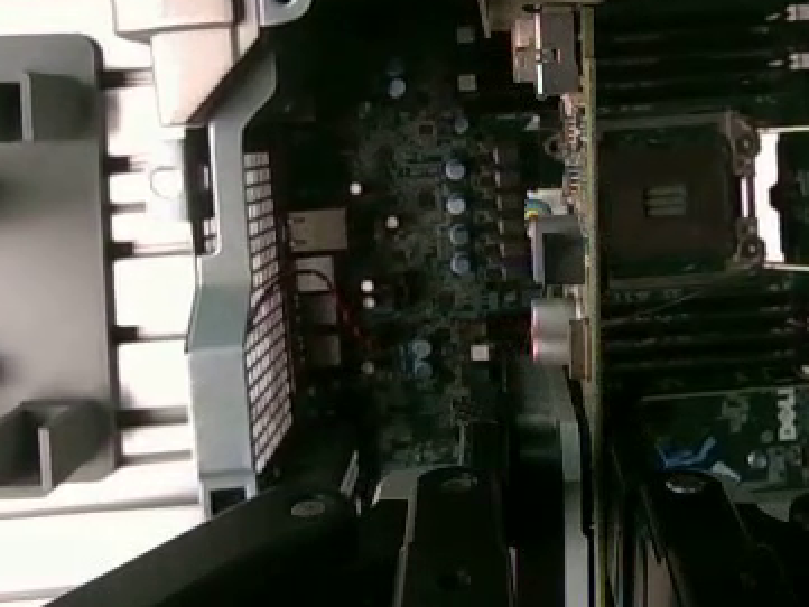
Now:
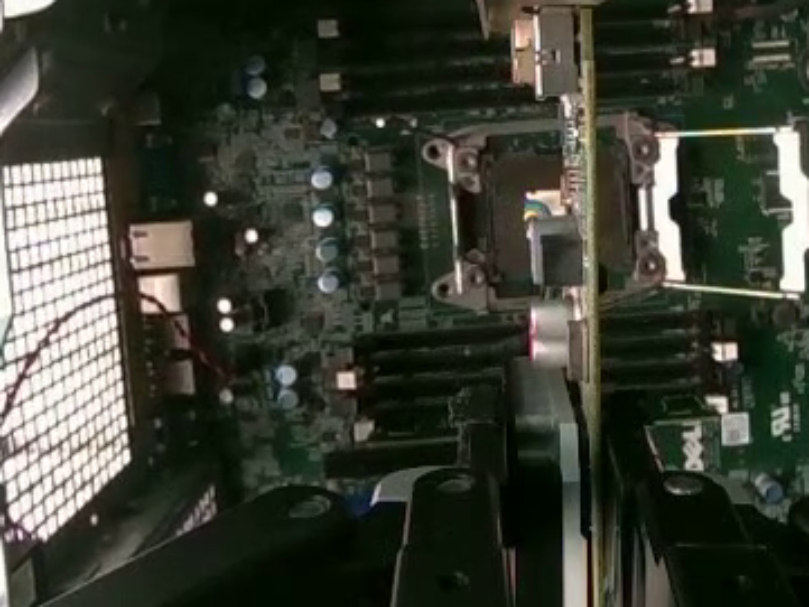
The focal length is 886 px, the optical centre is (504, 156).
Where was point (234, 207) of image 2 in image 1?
[372, 196]
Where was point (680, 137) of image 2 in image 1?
[780, 133]
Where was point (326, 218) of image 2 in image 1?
[458, 206]
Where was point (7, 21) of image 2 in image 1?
[262, 29]
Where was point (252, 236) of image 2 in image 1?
[393, 222]
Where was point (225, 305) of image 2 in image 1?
[367, 285]
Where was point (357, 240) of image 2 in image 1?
[484, 227]
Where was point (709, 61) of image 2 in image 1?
[807, 64]
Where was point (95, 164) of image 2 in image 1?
[266, 157]
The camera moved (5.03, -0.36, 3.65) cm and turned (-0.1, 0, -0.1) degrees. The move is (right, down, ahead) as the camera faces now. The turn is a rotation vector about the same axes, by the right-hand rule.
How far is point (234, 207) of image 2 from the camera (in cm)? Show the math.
Match in image 1: (372, 196)
Lens distortion: small
With the camera's turn undone = (372, 196) rotated by (0.1, 0, 0.1) degrees = (372, 194)
Shift in x = 372 - 234 = 138 px
Pixels from centre = 372 - 504 = -132 px
Depth = (focal length * move right - pixels from centre * move ahead) / shift = (886 * 5.03 - (-132) * 3.65) / 138 = (4456.58 - (-481.8)) / 138 = 4938.38 / 138 = 35.8 cm
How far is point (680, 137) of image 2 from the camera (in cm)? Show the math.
Match in image 1: (780, 133)
Lens distortion: small
With the camera's turn undone = (780, 133) rotated by (0.1, 0, 0.1) degrees = (780, 132)
Shift in x = 780 - 680 = 100 px
Pixels from centre = 780 - 504 = 276 px
Depth = (focal length * move right - pixels from centre * move ahead) / shift = (886 * 5.03 - 276 * 3.65) / 100 = (4456.58 - 1007.4) / 100 = 3449.18 / 100 = 34.5 cm
